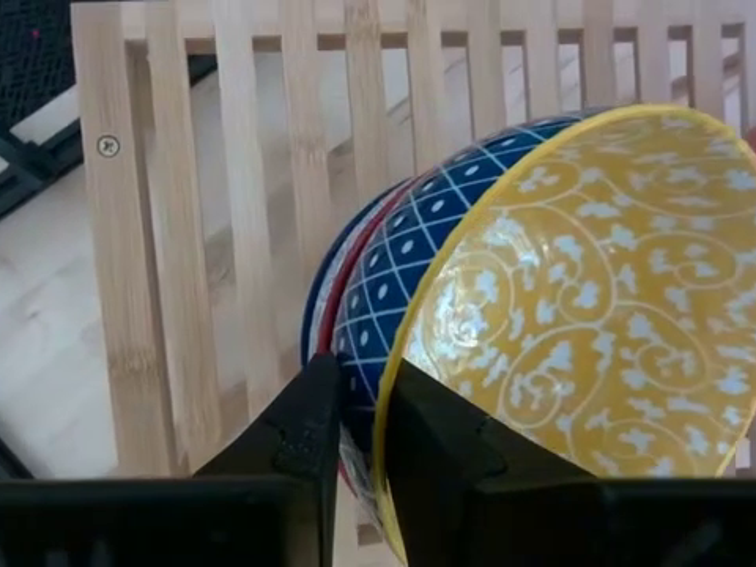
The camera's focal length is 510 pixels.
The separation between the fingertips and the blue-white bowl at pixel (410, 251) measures 0.033 m.
